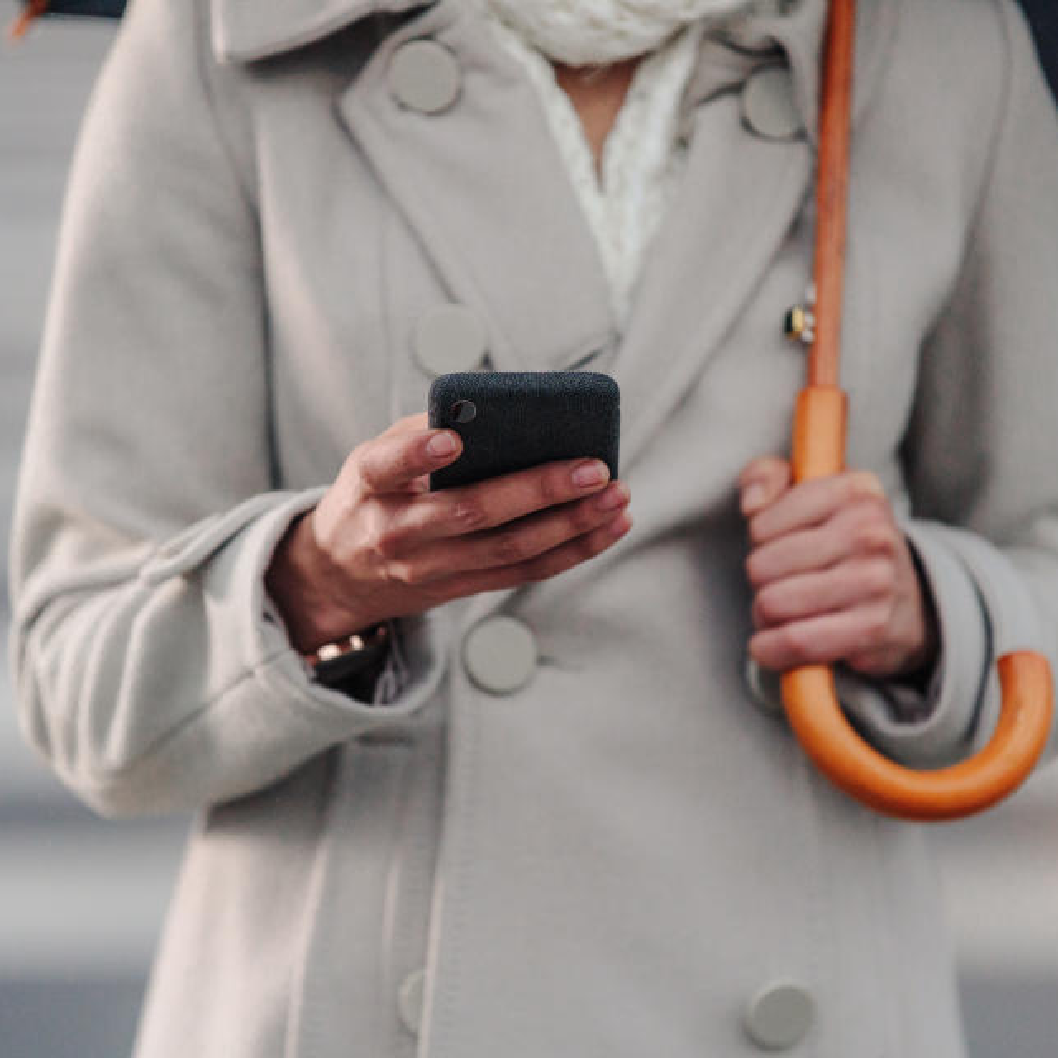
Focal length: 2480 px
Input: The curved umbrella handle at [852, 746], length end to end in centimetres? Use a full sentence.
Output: From one end to the other, the curved umbrella handle at [852, 746] is roughly 19.0 cm.
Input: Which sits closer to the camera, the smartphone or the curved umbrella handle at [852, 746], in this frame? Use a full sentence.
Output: Of the two, the smartphone and the curved umbrella handle at [852, 746], the one nearest the camera is the smartphone.
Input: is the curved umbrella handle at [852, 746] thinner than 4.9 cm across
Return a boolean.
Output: false
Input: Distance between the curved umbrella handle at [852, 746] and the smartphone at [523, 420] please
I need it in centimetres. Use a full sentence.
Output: The distance of the curved umbrella handle at [852, 746] from the smartphone at [523, 420] is about 27.4 cm.
